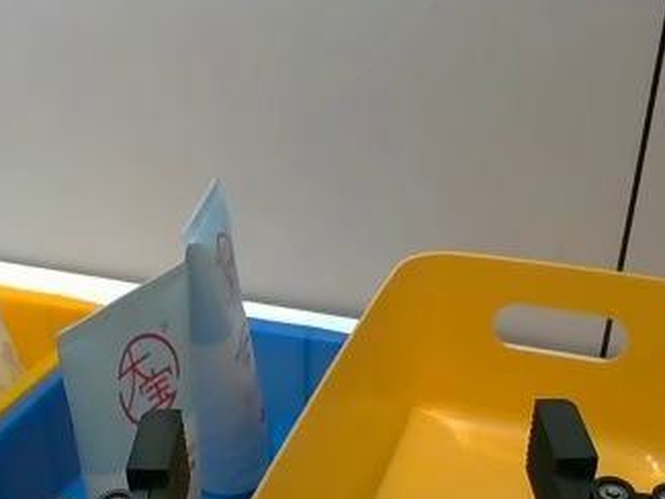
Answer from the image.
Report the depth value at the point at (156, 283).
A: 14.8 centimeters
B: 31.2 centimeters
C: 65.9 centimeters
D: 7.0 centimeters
B

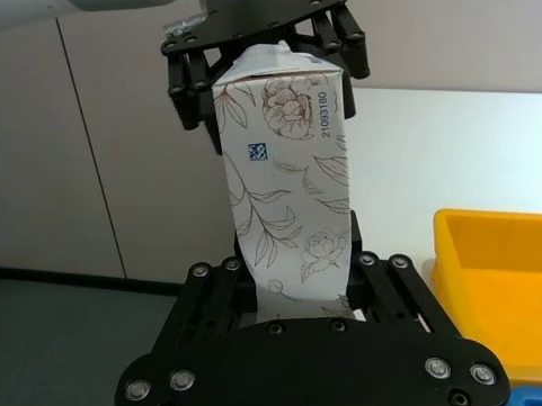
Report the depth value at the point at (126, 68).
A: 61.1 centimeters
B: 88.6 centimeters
B

